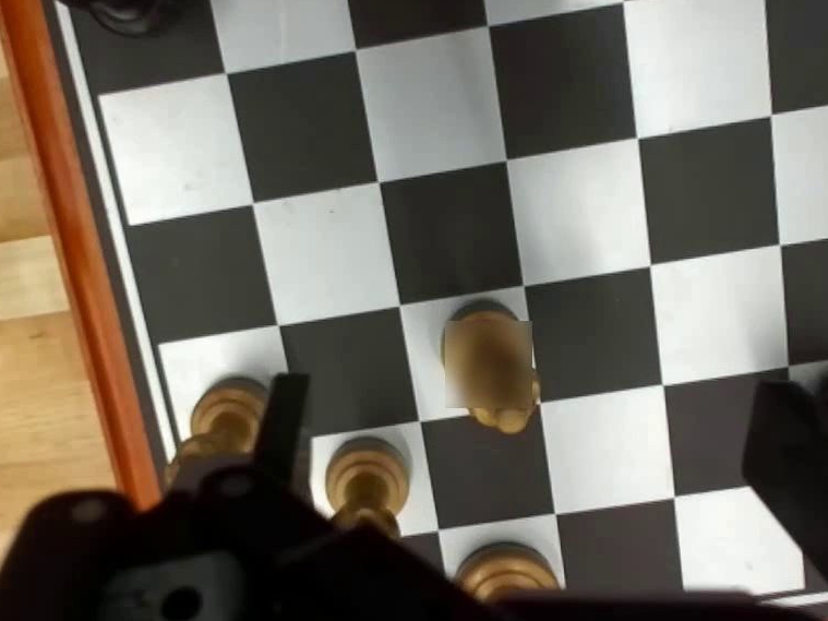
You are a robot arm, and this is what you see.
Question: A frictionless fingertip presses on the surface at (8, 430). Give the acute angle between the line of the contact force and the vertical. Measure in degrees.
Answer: 0

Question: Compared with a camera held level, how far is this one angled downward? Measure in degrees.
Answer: 75

